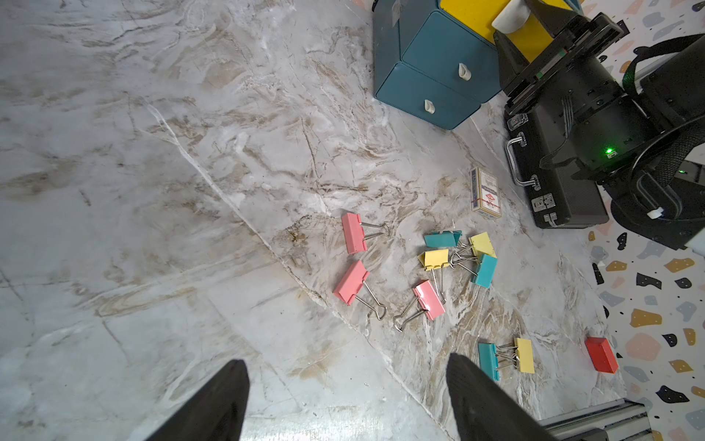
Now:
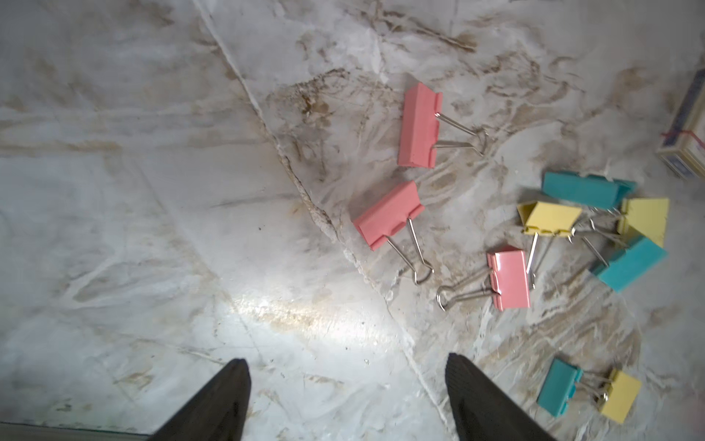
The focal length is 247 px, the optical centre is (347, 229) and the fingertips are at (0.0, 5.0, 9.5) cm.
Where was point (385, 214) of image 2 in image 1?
[349, 282]
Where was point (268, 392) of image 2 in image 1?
[308, 432]
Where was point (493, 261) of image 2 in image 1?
[417, 292]
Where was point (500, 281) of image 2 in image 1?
[425, 302]
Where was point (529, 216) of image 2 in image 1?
[424, 260]
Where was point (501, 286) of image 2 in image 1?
[427, 305]
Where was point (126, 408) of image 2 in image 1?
out of view
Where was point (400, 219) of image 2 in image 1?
[359, 282]
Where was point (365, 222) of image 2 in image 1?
[340, 290]
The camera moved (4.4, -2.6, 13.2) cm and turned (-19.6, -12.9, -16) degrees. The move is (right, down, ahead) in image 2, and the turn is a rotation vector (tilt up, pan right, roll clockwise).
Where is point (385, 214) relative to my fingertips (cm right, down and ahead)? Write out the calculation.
Same point in image 1: (349, 282)
Lens distortion: small, but non-square pixels can throw off triangulation
Estimated depth ≈ 17.9 cm
Right of the camera = (x − centre x) × depth / focal length = (385 − 347) × 17.9 / 247 = 2.8 cm
Down from the camera = (y − centre y) × depth / focal length = (214 − 229) × 17.9 / 247 = -1.1 cm
From the fingertips = (right, down, depth) − fingertips = (2.8, -1.1, 17.9) − (0.0, 5.0, 9.5) = (2.8, -6.1, 8.4) cm
Is that point where the fingertips would close? no
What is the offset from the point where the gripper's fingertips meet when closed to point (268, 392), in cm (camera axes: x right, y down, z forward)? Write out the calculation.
Same point in image 1: (308, 432)
Lens distortion: small
Corrected for the turn = (308, 432) rotated by (19.6, 12.9, 16) degrees = (332, 308)
Shift in y = 308 − 392 = -84 px
Pixels from centre = 308 − 229 = 79 px
Depth = (focal length × move down − pixels from centre × move ahead) / shift = (247 × (-2.6) − 79 × 13.2) / (-84) = (-642.2 − 1042.8) / (-84) = -1685 / (-84) = 20.1 cm
Right of the camera ≈ -6.4 cm
Down from the camera ≈ 12.4 cm
From the fingertips = (right, down, depth) − fingertips = (-6.4, 12.4, 20.1) − (0.0, 5.0, 9.5) = (-6.4, 7.4, 10.6) cm
Is that point where the fingertips would close? no
